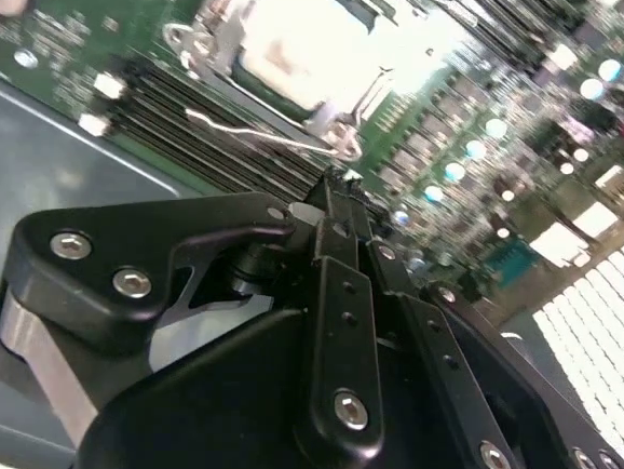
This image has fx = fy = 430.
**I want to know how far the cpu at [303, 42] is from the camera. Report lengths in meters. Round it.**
0.17 meters.

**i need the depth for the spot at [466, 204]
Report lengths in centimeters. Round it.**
About 22 centimeters.

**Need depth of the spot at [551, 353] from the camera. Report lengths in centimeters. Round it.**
Looks like 20 centimeters.

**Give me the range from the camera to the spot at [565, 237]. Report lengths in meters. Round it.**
Its depth is about 0.20 meters.

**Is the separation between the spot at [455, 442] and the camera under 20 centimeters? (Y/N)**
Y

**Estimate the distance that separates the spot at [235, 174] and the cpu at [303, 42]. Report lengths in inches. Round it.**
Approximately 3 inches.

